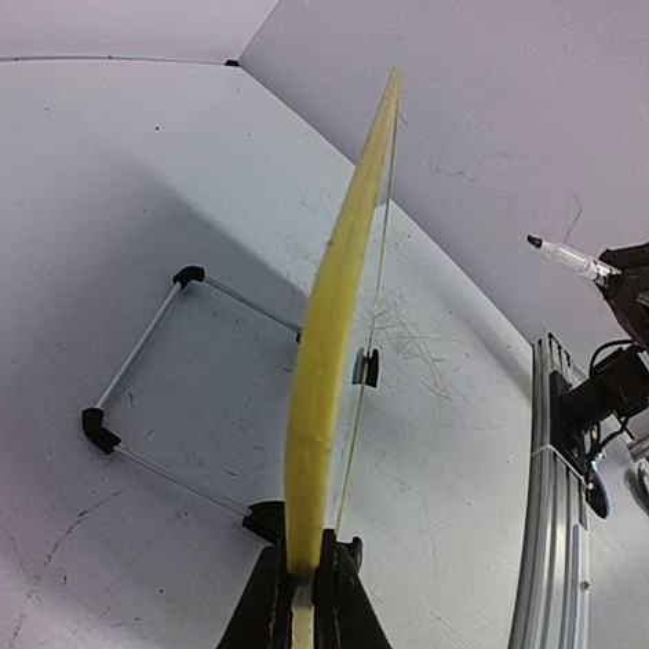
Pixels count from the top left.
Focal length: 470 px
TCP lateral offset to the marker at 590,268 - right: 12.3 cm
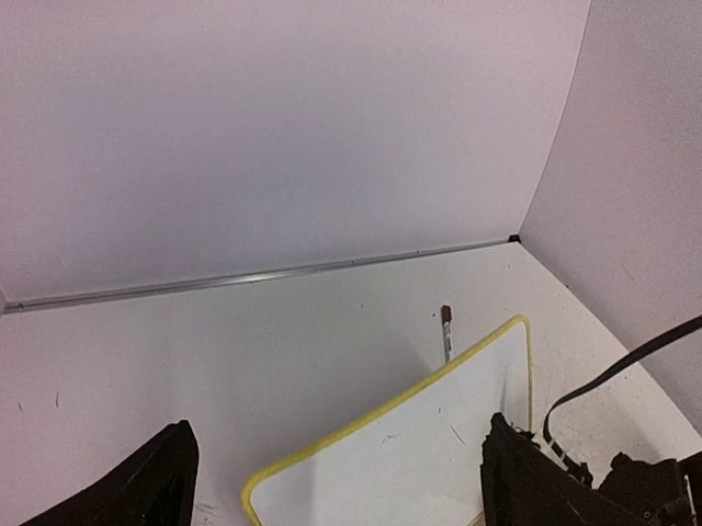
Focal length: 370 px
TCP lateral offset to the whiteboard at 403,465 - right: 4.5 cm
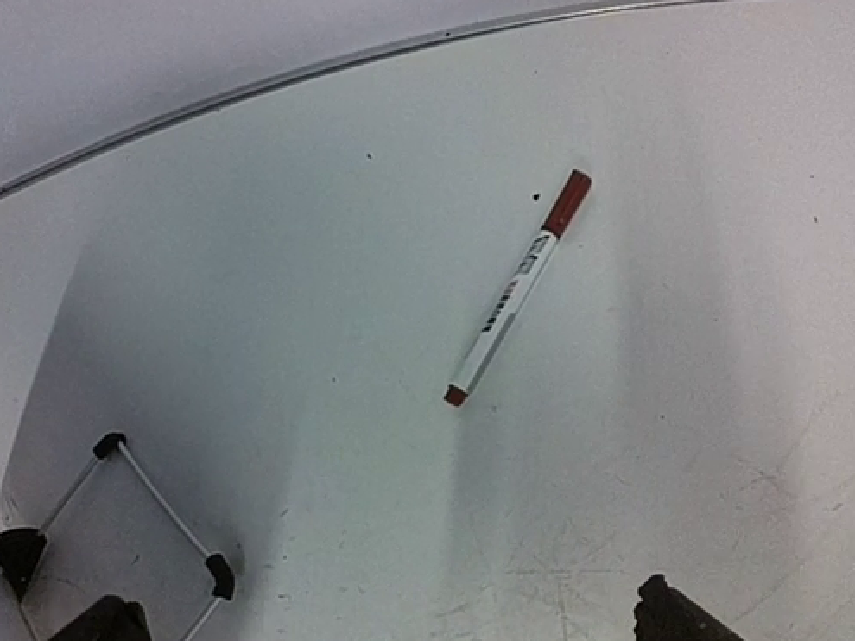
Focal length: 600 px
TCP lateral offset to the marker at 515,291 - right: 6.3 cm
